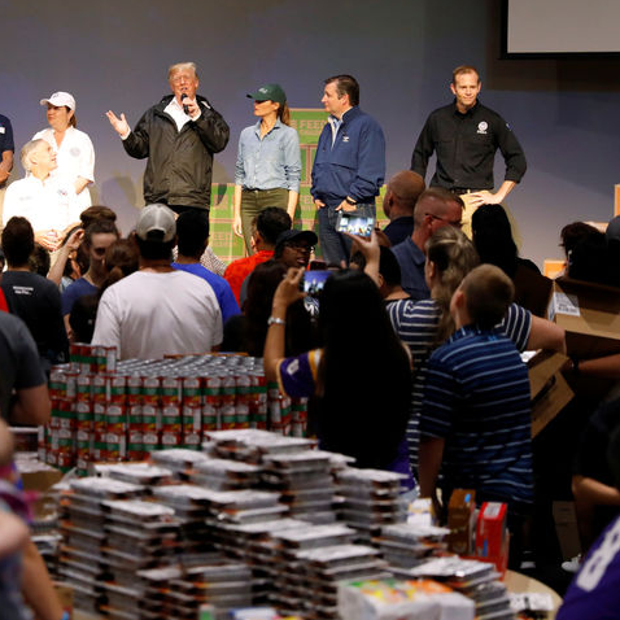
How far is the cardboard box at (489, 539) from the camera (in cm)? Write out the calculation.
Endpoints: (502, 502), (502, 576)
Actual size ≈ 20.2 cm
Apparent size = 576 - 502 = 74 px
Focal length ≈ 2560 px
Depth = focal length · actual size / apparent size = 2560 · 20.2 / 74 = 698.8 cm
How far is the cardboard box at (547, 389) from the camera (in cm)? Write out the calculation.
Endpoints: (538, 352), (542, 431)
Actual size ≈ 31.1 cm
Apparent size = √((542 - 538)² + (431 - 352)²) = 79 px
Depth = focal length · actual size / apparent size = 2560 · 31.1 / 79 = 1007.8 cm
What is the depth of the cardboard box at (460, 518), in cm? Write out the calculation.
Endpoints: (463, 489), (460, 555)
Actual size ≈ 18.7 cm
Apparent size = √((463 - 460)² + (555 - 489)²) = 66 px
Depth = focal length · actual size / apparent size = 2560 · 18.7 / 66 = 725.3 cm
